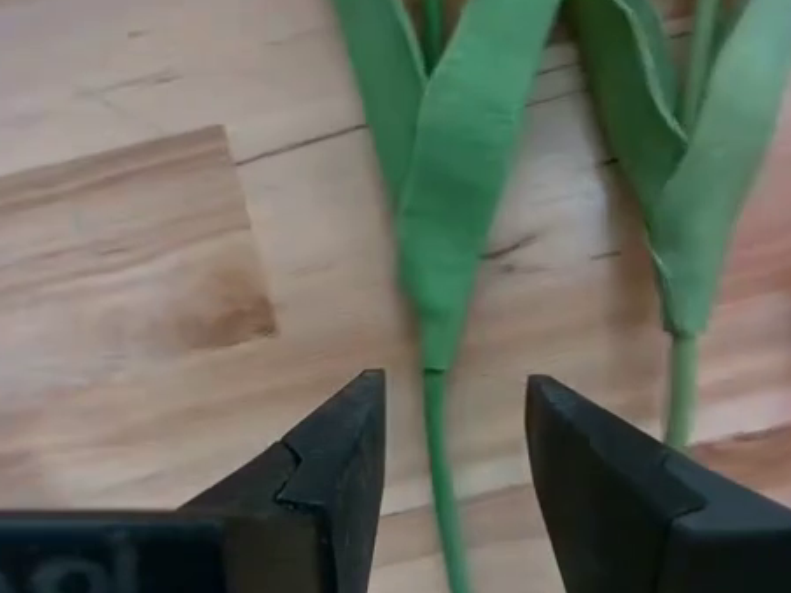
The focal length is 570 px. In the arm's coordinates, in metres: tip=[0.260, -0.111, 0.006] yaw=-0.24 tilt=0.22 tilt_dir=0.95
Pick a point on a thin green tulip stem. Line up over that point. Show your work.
Thin green tulip stem: pixel (443, 494)
Going straight down, the gripper lands at: (454, 385)
Gap right in the image ≈ -0.002 m
Gap up in the image ≈ -0.024 m
Image right, in the arm's axes = (cos(yaw), sin(yaw)) = (cos(-0.24), sin(-0.24)) = (0.971, -0.238)
Image up, in the arm's axes = (-sin(yaw), cos(yaw)) = (0.238, 0.971)
Move = gap right × image right + gap up × image up = -0.002 × (0.971, -0.238) + (-0.024) × (0.238, 0.971) = (-0.008, -0.023) m
Goal = tip + move = (0.260, -0.111) + (-0.008, -0.023) = (0.252, -0.134) m
Length of the move = √((-0.008)² + (-0.023)²) = 0.024 m
Lined up to begin with (within 0.02 m)? 0.024 ≥ 0.02, so no
